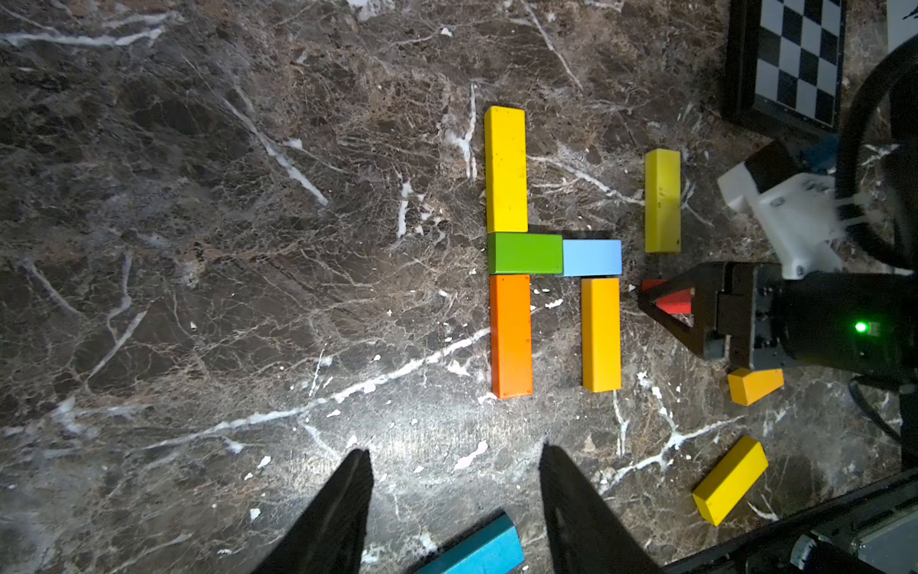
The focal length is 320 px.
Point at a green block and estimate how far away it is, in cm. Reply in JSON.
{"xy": [521, 254], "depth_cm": 25.1}
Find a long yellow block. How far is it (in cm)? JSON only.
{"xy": [741, 467], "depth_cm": 32.4}
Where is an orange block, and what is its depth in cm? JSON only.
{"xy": [511, 319], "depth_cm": 24.9}
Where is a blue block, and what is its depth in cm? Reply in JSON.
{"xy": [591, 256], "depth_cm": 27.1}
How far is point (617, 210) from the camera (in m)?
0.30
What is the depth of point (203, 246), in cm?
20.1
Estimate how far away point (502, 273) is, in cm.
25.0
